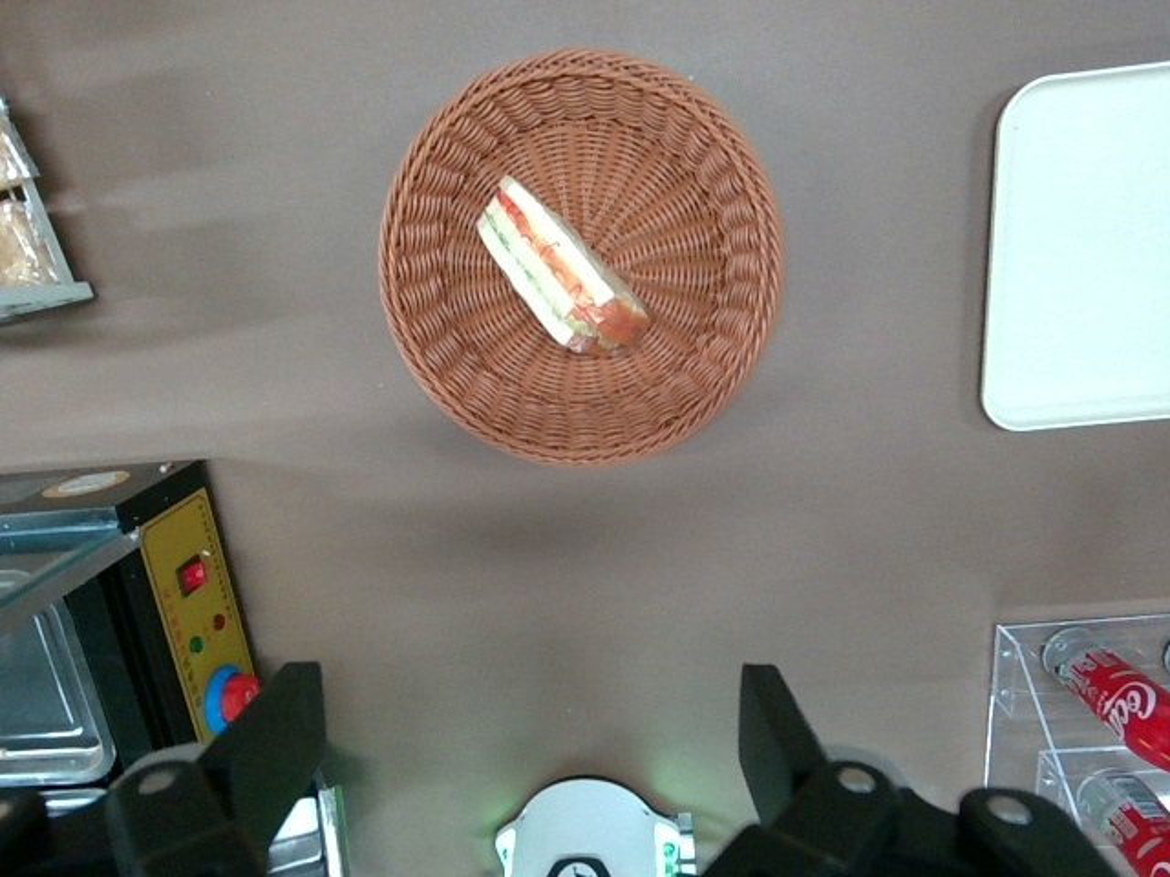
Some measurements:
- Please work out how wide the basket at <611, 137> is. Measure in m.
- 0.290 m
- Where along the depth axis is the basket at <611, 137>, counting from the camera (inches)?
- 20.7 in
